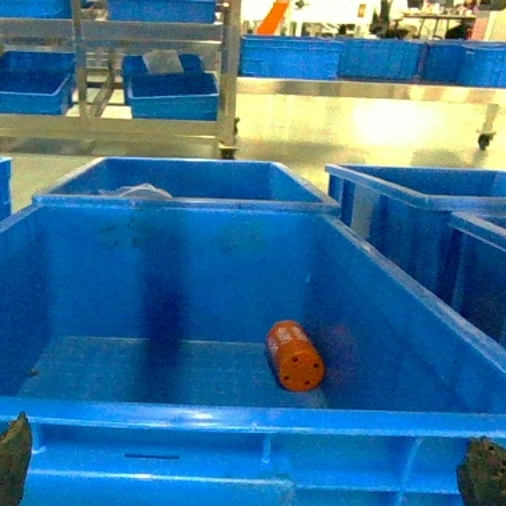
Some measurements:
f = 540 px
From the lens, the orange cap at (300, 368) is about 0.518 m away.
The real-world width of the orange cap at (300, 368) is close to 0.041 m.
